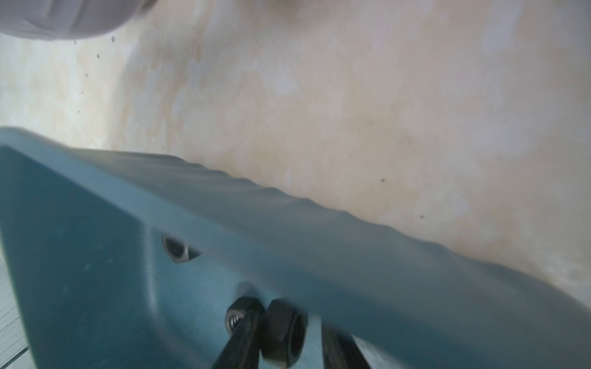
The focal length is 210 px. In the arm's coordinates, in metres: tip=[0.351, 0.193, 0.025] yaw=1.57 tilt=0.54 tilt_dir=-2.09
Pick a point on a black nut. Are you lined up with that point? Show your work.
Black nut: at (286, 320)
Where the gripper would land: (292, 314)
Error right in the image ≈ 0.000 m
Error up in the image ≈ 0.001 m
Image right, in the arm's axes = (cos(yaw), sin(yaw)) = (cos(1.57), sin(1.57)) = (0.001, 1.000)
Image up, in the arm's axes = (-sin(yaw), cos(yaw)) = (-1.000, 0.001)
Move = error right * image right + error up * image up = 0.000 * (0.001, 1.000) + 0.001 * (-1.000, 0.001) = (-0.001, 0.000) m
Target = tip + move = (0.351, 0.193) + (-0.001, 0.000) = (0.350, 0.193) m
Length of the move = sqrt((-0.001)^2 + 0.000^2) = 0.001 m
Lined up (within 0.02 m)? 0.001 < 0.02, so yes
